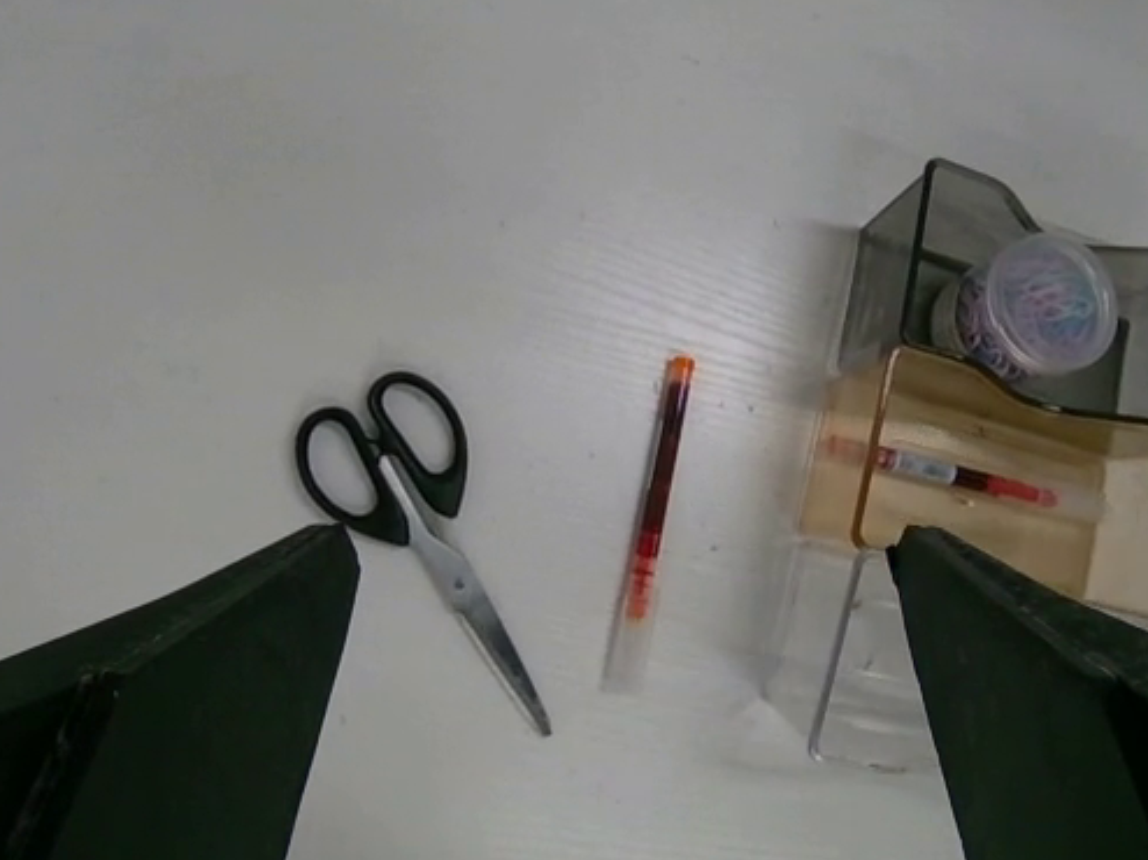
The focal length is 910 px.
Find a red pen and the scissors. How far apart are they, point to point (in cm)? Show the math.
Red pen: pixel (635, 628), depth ≈ 37.9 cm
Scissors: pixel (417, 496), depth ≈ 35.8 cm
Offset in the image plane ≈ 10.2 cm
Depth offset = 37.9 − 35.8 = 2.1 cm
Distance = √(offset in the image plane² + depth offset²) = √(10.2² + 2.1²) = 10.4 cm
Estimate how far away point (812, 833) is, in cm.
39.1
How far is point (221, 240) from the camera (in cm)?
35.0
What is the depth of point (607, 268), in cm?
38.7
